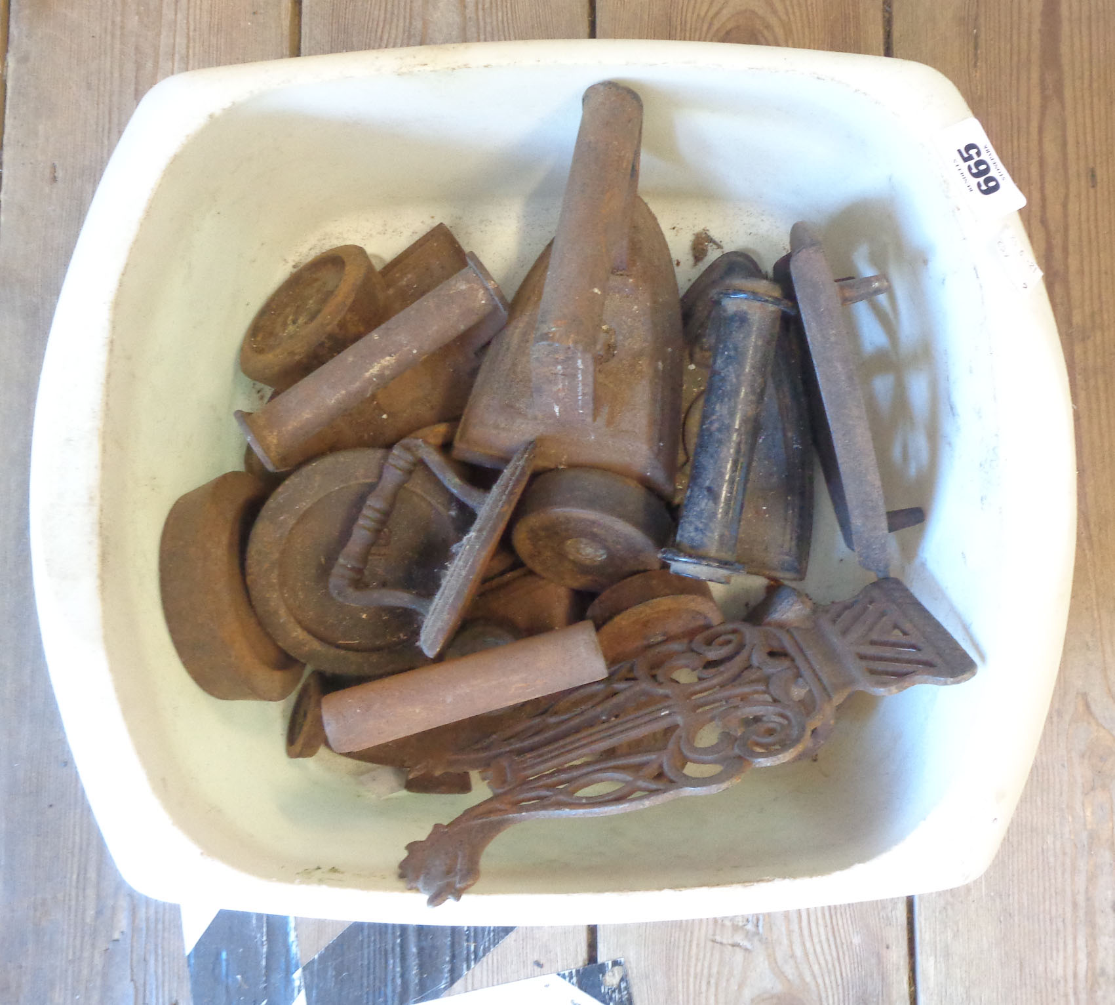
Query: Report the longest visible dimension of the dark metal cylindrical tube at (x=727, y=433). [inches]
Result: That's around 4.3 inches.
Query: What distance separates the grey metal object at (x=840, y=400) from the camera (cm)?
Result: It's about 41.6 centimetres away.
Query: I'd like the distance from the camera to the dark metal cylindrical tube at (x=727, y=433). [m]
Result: 0.443 metres from the camera.
